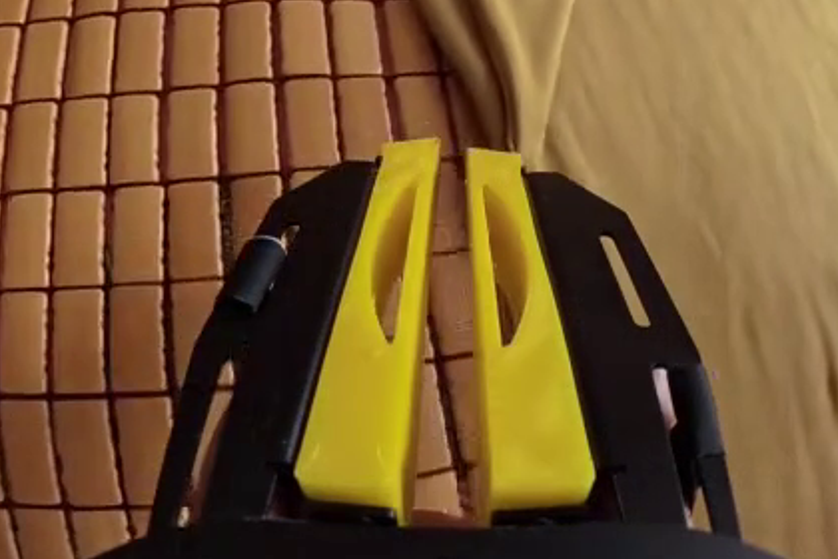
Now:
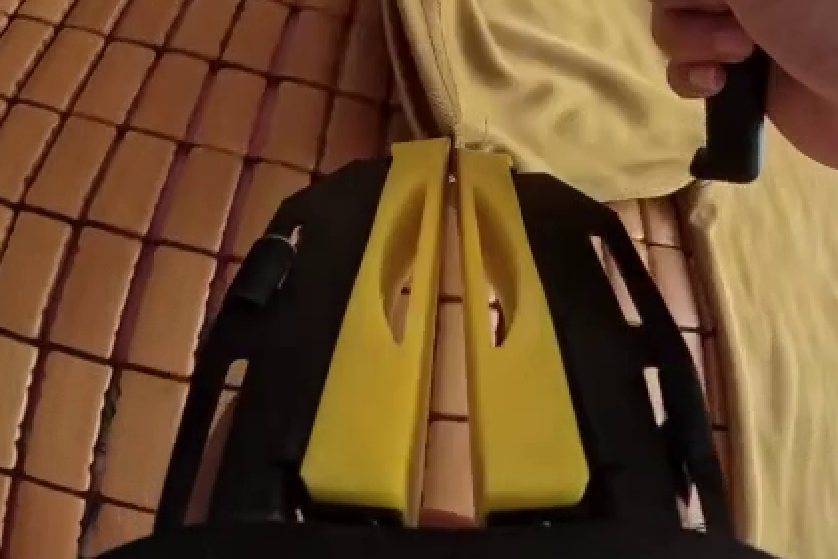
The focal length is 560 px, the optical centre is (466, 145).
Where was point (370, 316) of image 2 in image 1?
moved
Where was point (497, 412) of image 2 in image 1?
moved
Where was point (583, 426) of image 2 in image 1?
on the gripper
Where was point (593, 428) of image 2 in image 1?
on the gripper
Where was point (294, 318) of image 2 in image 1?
on the gripper
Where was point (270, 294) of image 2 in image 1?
on the gripper
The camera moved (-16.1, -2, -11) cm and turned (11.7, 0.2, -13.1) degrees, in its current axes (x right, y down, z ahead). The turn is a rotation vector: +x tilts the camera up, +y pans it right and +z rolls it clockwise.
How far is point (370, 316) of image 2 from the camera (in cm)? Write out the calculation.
Match in image 1: it moved, so can't triangulate
Depth by eye ~ 8.1 cm
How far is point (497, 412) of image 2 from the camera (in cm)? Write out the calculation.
Match in image 1: it moved, so can't triangulate
Depth by eye ~ 6.9 cm
